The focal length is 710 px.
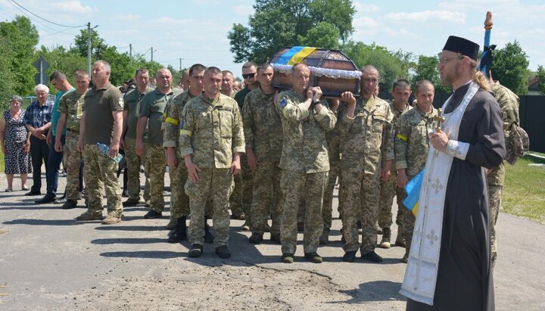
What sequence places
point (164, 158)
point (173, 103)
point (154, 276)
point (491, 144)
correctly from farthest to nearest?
point (164, 158), point (173, 103), point (154, 276), point (491, 144)

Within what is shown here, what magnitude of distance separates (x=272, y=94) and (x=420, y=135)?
214cm

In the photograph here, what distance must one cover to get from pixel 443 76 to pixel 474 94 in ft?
1.01

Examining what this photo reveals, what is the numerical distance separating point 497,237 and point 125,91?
31.0ft

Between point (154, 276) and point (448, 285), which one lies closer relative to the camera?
point (448, 285)

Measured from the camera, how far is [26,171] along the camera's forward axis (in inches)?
567

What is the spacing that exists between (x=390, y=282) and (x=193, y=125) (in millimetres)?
2926

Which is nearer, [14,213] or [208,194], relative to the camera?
[208,194]

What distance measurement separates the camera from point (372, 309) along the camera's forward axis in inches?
259

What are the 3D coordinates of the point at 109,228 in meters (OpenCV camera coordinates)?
(-2.35, 1.05, 10.18)

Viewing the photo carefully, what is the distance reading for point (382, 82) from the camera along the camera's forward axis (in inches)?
2876

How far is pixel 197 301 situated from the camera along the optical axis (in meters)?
6.63

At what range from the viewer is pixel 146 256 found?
8.42m

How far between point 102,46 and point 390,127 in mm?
52007

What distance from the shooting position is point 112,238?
30.9ft

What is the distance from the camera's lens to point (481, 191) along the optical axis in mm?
5012

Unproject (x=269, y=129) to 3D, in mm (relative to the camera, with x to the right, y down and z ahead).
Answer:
(-35, -352, 9406)

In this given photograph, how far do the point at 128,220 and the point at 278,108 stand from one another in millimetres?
3780

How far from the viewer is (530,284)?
7.71 metres

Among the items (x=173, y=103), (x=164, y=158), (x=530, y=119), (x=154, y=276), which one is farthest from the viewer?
(x=530, y=119)

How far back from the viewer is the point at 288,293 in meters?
6.98

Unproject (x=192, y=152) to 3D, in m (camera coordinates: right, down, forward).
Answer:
(-0.94, -0.04, 8.35)

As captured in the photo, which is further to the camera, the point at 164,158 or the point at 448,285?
the point at 164,158
